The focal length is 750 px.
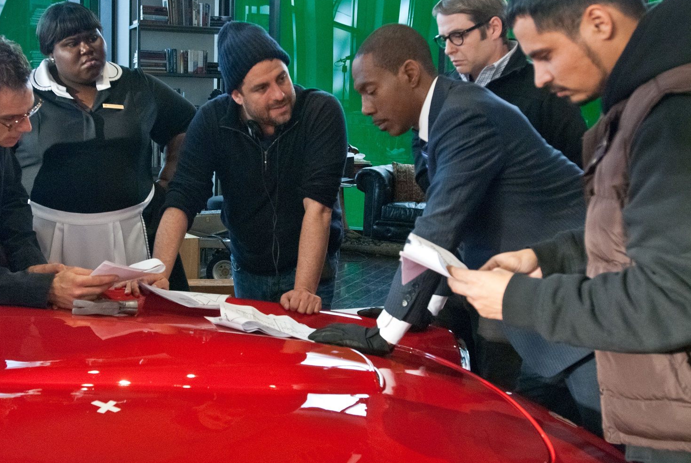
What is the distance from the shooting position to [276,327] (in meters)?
1.96

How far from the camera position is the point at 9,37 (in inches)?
325

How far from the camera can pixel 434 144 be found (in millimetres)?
2053

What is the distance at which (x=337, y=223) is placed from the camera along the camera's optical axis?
287 cm

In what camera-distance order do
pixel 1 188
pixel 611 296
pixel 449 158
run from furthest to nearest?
pixel 1 188 → pixel 449 158 → pixel 611 296

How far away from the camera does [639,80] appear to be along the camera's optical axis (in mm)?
1156

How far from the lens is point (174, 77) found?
8967mm

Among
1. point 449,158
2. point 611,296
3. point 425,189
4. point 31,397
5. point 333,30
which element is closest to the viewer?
point 611,296

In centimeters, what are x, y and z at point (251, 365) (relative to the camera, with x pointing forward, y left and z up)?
(159, 20, -28)

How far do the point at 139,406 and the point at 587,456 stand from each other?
0.84 m

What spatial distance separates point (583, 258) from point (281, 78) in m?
1.35

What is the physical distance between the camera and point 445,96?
2.09m

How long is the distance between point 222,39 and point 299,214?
697 millimetres

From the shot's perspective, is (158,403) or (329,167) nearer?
(158,403)

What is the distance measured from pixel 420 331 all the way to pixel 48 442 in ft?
3.76

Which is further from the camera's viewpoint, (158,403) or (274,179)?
(274,179)

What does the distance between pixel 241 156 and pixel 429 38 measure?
23.1 ft

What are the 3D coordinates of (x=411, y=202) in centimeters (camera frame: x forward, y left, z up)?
(854, -75, 33)

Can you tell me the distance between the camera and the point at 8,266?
2.43 m

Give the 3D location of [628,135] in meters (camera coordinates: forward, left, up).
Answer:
(1.17, -0.43, 0.15)

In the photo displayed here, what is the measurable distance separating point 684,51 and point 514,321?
1.53ft

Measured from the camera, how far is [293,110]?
8.88 ft

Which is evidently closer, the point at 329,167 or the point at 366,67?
the point at 366,67
